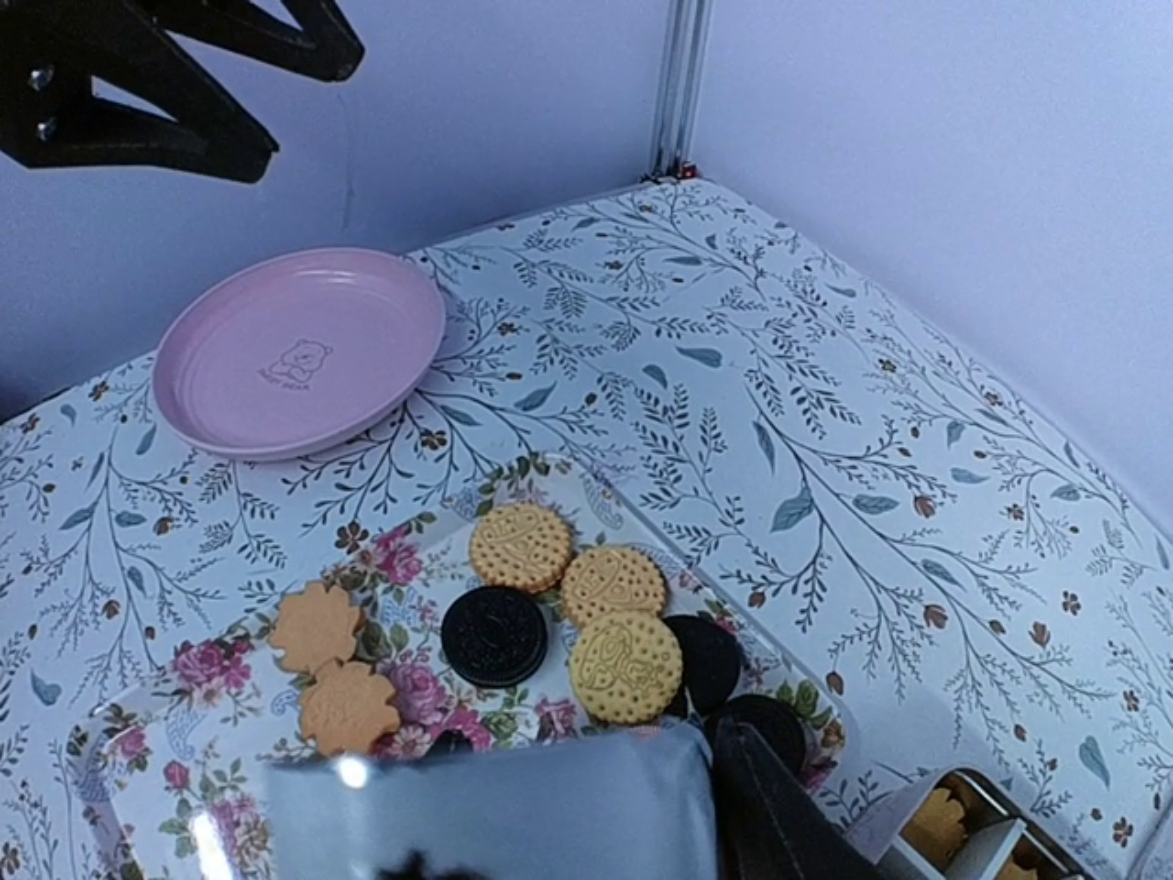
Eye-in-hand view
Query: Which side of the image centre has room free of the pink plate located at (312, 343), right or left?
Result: Right
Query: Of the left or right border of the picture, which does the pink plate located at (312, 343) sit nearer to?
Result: Left
